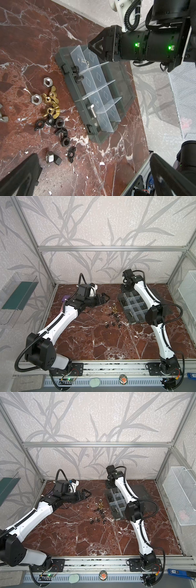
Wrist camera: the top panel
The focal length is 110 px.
The distance from the fingertips to the grey organizer box located at (73, 90) is 260 mm.
